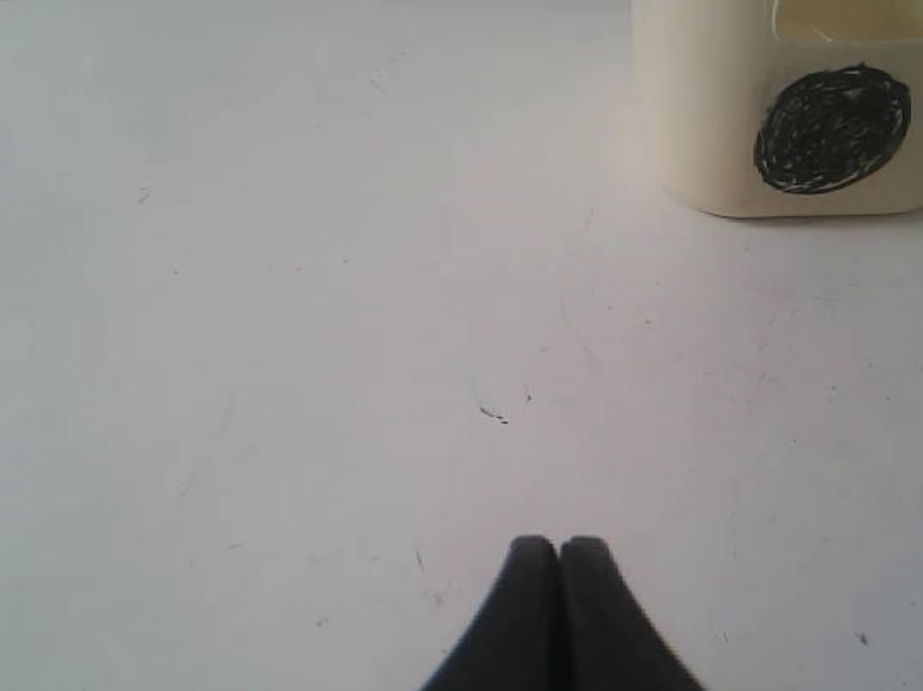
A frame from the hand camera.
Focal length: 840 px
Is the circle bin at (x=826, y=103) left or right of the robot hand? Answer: right
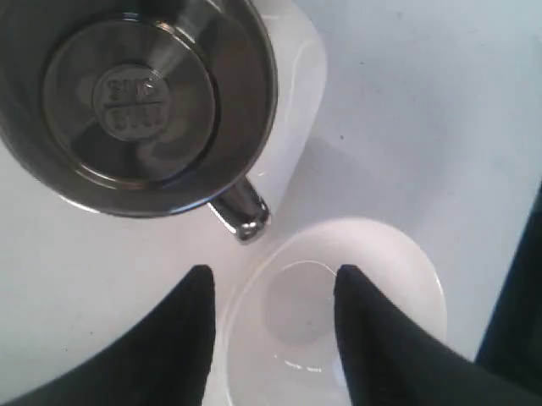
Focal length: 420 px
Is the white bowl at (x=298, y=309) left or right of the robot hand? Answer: right
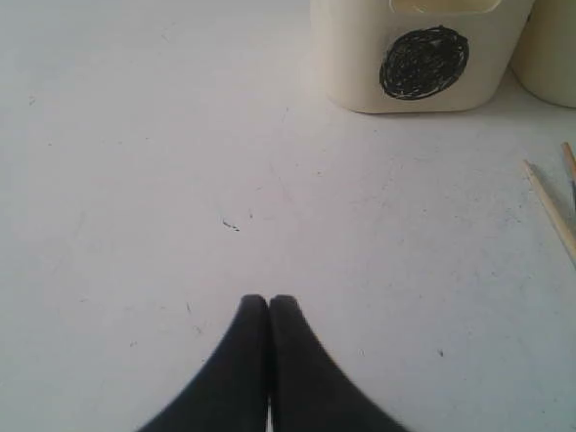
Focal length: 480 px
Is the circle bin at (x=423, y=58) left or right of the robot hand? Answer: right
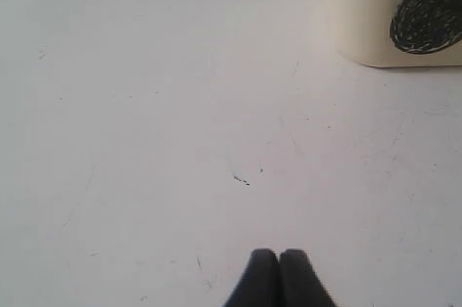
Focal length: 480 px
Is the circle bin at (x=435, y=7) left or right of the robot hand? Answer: right
